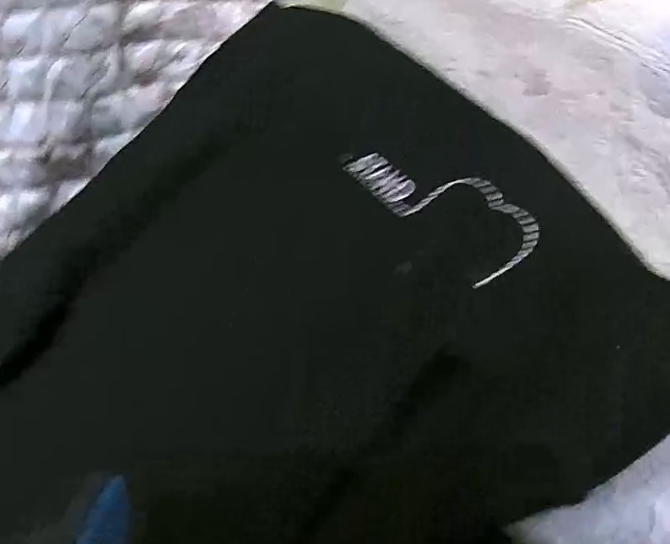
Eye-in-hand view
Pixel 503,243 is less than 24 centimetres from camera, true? Yes.
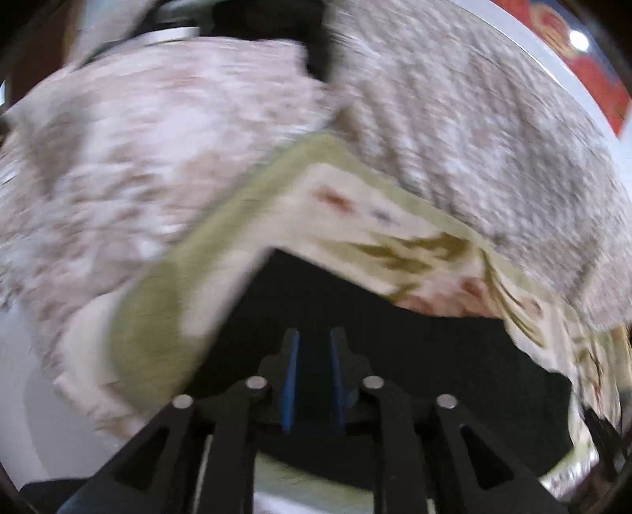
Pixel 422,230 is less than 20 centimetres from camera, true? No.
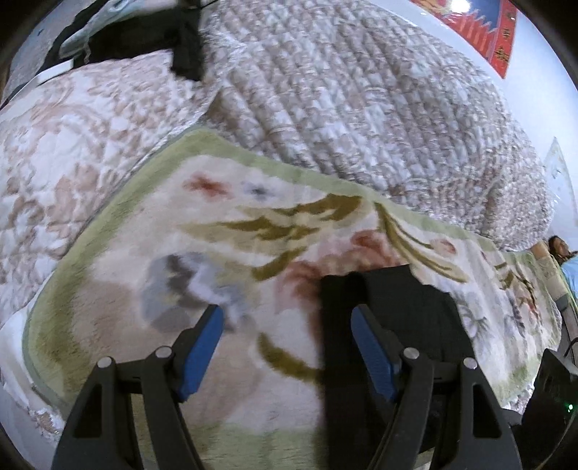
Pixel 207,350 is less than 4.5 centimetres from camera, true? No.
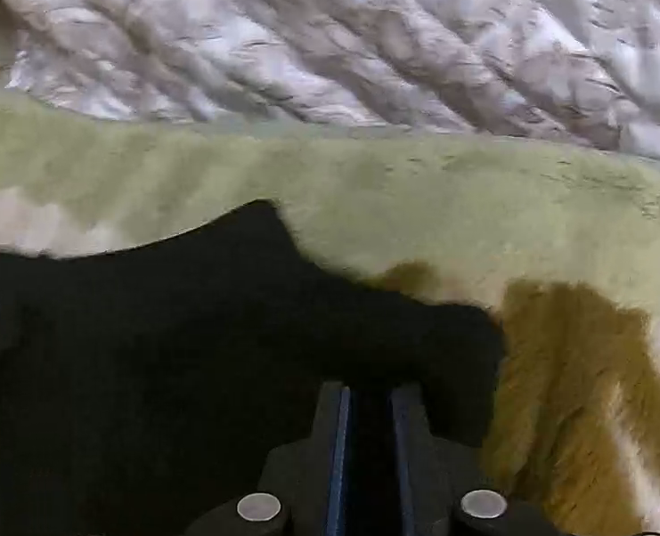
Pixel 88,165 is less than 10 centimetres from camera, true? No.
